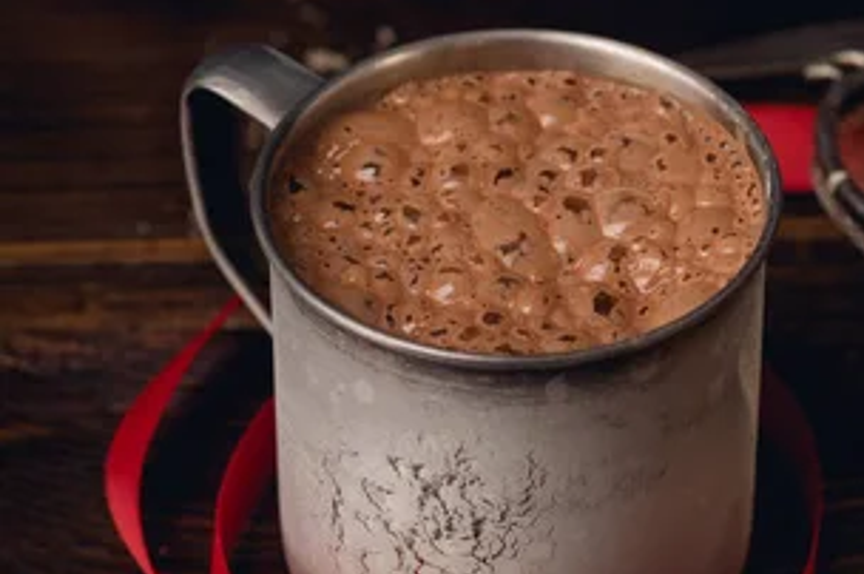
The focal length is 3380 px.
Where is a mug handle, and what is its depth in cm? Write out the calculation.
Location: (220, 152)
Endpoints: (243, 46), (262, 325)
Size in pixels = sqrt((262 - 243)^2 + (325 - 46)^2) = 280 px
Actual size ≈ 4.8 cm
Depth = focal length * actual size / size in pixels = 3380 * 4.8 / 280 = 57.9 cm
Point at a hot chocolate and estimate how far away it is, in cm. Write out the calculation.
Location: (515, 208)
Endpoints: (271, 208), (760, 208)
Size in pixels = 760 - 271 = 489 px
Actual size ≈ 8.1 cm
Depth = focal length * actual size / size in pixels = 3380 * 8.1 / 489 = 56.0 cm
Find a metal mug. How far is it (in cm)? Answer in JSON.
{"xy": [490, 436], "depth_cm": 52.6}
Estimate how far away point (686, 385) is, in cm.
53.3
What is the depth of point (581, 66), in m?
0.592
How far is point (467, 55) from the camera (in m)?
0.590
